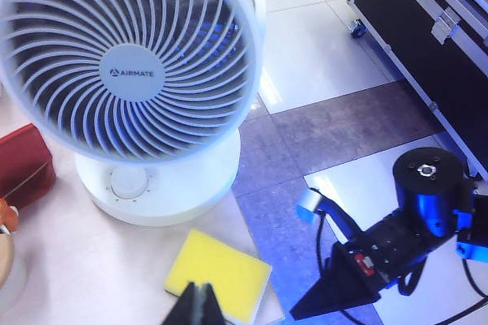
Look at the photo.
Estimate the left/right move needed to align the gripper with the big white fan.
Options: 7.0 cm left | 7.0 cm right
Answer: 7.0 cm left
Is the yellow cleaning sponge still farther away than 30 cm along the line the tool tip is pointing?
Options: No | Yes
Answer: No
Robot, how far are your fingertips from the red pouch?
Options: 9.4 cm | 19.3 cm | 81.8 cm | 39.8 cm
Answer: 39.8 cm
